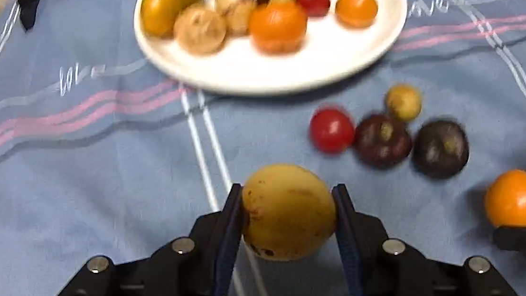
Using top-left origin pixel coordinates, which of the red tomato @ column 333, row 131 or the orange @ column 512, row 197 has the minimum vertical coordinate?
the red tomato
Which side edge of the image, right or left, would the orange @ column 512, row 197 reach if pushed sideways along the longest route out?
left
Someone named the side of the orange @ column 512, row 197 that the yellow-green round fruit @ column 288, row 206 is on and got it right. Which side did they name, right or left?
left
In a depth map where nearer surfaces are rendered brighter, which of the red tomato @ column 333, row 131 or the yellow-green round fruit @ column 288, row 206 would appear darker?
the red tomato
